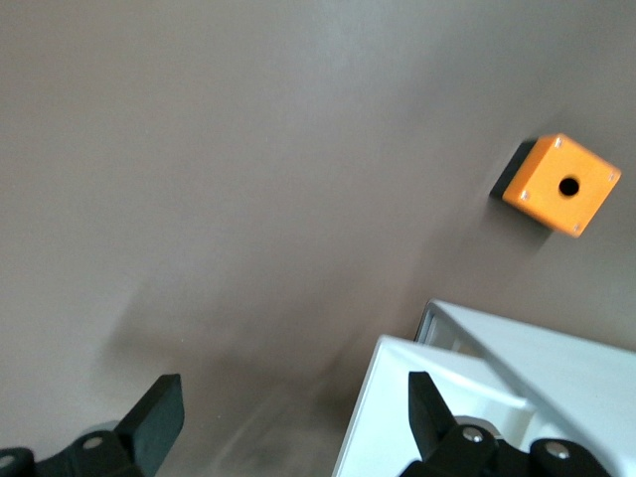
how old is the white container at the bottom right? Can't tell its age from the photo.
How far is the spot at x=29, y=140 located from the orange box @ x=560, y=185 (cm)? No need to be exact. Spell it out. fifty-six centimetres
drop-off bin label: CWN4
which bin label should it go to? Bin CWN4
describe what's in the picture A wrist camera view of a plain grey surface with an orange and black box that has a round dark hole in its face, a white open container at the lower right, and two black gripper fingers at the bottom edge.
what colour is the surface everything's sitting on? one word Grey
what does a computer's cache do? It keeps frequently used data close by so it can be read faster.
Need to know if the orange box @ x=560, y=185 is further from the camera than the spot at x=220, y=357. no
